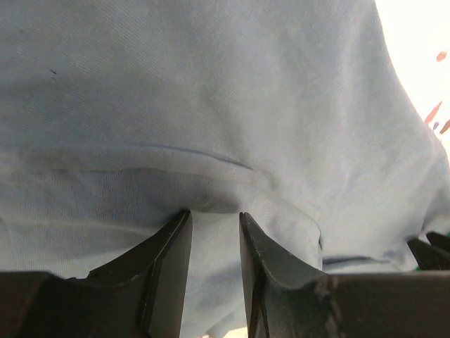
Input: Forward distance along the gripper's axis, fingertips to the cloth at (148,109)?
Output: The forward distance from the fingertips along the approach axis to the cloth at (148,109) is 8 mm.
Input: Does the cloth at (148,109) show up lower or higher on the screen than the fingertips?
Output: The cloth at (148,109) is higher in the camera image.
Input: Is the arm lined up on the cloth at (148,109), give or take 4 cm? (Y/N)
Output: N
